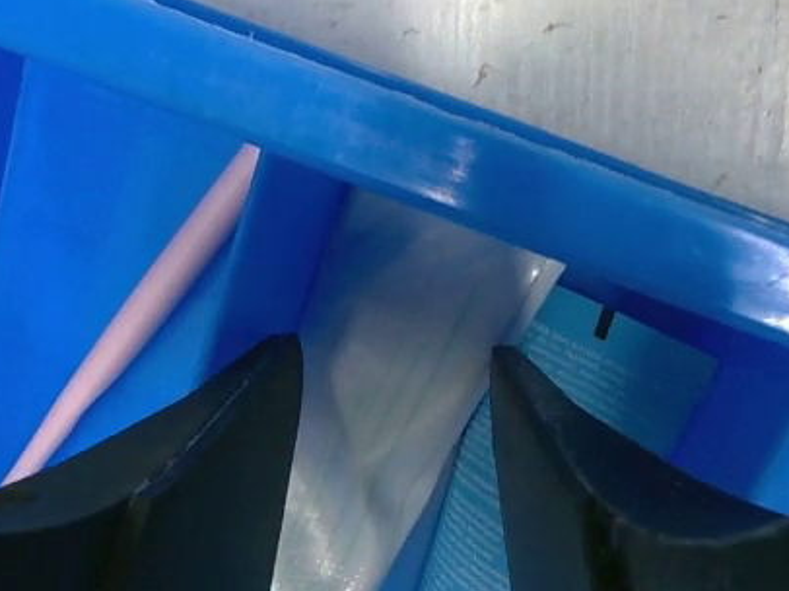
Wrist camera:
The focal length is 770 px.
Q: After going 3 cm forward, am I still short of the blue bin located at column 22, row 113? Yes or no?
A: yes
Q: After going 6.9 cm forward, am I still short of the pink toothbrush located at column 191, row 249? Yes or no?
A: no
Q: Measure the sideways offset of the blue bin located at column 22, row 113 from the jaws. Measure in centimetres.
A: 8.9 cm to the left, roughly.
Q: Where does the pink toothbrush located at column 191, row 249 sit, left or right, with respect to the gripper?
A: Hmm, left.
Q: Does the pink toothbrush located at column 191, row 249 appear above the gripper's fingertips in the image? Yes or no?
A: Yes.
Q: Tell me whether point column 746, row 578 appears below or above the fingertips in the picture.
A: Point column 746, row 578 appears below the fingertips in the picture.
